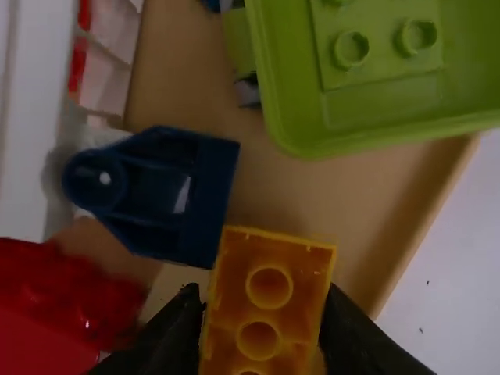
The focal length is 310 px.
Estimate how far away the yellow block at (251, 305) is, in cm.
8.5
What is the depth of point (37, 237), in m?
0.07
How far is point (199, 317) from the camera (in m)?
0.09
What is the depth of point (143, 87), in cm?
10.0
